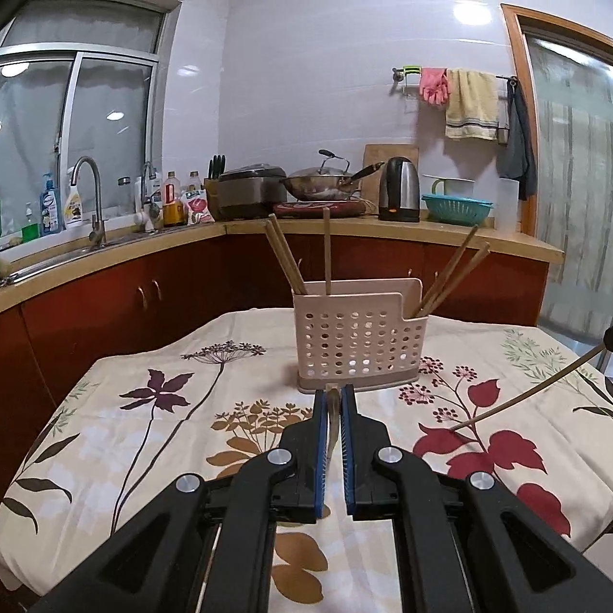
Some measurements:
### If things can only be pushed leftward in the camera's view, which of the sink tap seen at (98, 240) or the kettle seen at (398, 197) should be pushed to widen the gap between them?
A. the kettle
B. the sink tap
B.

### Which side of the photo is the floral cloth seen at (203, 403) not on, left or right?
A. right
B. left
A.

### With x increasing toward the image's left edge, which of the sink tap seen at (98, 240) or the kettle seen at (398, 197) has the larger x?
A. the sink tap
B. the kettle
A.

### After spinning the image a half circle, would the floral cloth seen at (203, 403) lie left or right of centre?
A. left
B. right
B.

